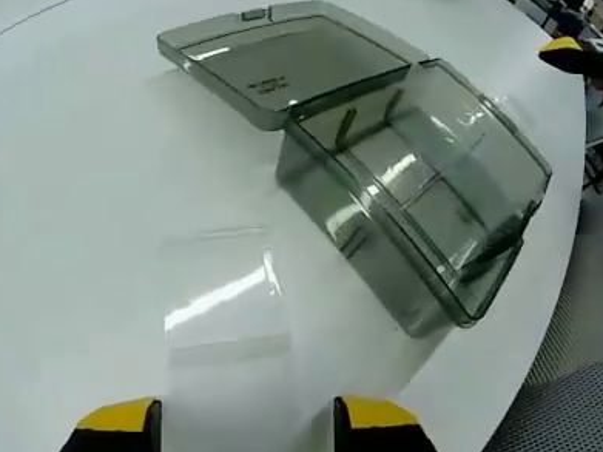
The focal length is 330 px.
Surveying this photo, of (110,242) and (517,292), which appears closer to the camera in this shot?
(110,242)

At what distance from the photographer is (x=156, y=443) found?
7.9 cm

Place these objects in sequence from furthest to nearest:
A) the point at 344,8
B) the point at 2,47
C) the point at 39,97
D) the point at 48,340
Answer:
the point at 344,8
the point at 2,47
the point at 39,97
the point at 48,340

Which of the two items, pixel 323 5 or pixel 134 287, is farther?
pixel 323 5

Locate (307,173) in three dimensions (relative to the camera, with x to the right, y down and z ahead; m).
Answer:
(0.003, -0.023, 0.143)

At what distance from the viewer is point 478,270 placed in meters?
0.154

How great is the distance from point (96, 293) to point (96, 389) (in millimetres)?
43

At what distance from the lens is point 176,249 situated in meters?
0.141

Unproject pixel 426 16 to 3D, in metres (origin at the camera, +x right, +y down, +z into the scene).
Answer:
(0.203, -0.317, 0.393)

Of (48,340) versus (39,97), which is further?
(39,97)

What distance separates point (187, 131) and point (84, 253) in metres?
0.090

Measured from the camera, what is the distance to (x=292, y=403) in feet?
0.399

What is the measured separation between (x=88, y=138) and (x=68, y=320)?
0.360 ft

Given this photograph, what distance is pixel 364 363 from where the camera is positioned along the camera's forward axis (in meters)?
0.137

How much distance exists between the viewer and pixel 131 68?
19.5cm

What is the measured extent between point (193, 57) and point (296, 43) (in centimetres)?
7.6

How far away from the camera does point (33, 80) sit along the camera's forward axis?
17.5 centimetres

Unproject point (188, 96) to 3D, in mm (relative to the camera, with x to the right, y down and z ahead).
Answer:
(-69, -86, 190)

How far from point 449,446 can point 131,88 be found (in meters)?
0.287

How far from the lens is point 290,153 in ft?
0.476

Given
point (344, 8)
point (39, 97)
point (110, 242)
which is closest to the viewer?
point (110, 242)

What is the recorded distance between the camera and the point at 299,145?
0.446ft

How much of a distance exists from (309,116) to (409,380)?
13.4 centimetres
